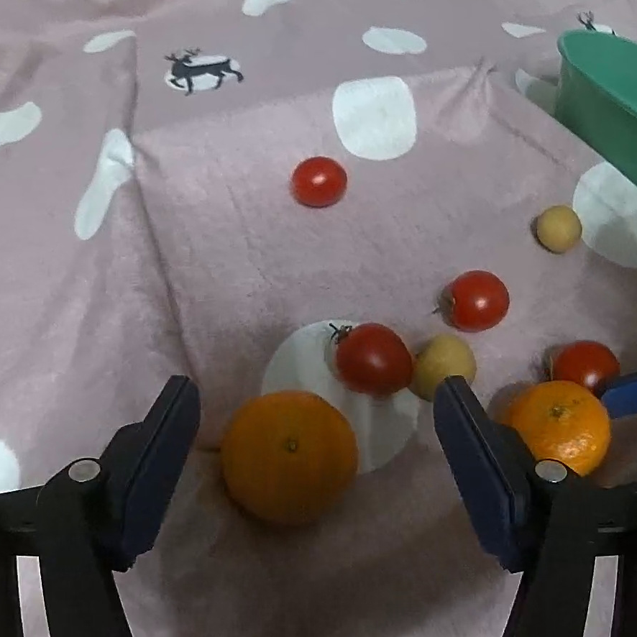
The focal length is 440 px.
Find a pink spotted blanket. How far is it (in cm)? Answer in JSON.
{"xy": [34, 236], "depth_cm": 23.3}
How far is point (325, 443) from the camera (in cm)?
12.9
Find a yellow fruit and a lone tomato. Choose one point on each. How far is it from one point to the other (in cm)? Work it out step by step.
Yellow fruit: pixel (558, 227), depth ≈ 21.8 cm
Lone tomato: pixel (319, 182), depth ≈ 24.0 cm
Gap across the image ≈ 13.4 cm
Depth gap = 24.0 - 21.8 = 2.2 cm
Total distance = sqrt(gap across the image^2 + depth gap^2) = sqrt(13.4^2 + 2.2^2) = 13.6 cm
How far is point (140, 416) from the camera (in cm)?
14.3
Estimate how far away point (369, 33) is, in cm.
42.2
